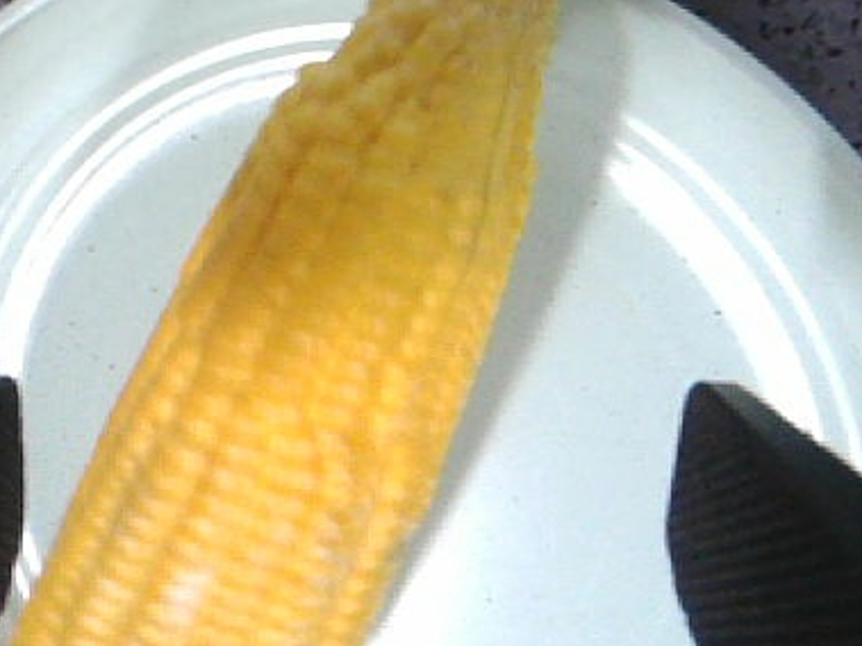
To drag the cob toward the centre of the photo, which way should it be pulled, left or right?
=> Right
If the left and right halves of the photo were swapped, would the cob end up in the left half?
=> No
